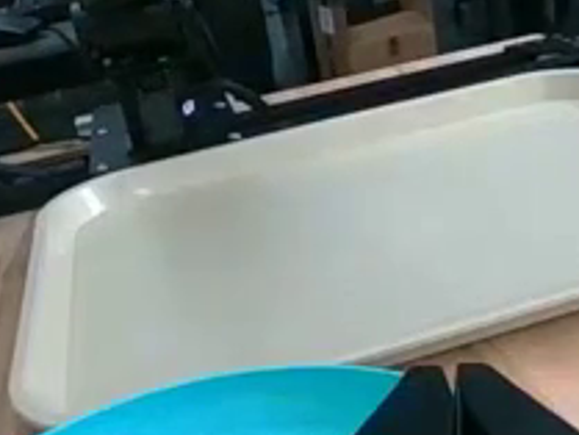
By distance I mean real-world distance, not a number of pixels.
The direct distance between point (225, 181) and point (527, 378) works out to 13.8 inches.
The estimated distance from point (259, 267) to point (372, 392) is 8.3 inches.
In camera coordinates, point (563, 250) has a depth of 19.2 inches.
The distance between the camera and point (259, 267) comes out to 21.5 inches.
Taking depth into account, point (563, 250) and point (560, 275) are 1.2 inches apart.
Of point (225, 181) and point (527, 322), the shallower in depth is point (527, 322).
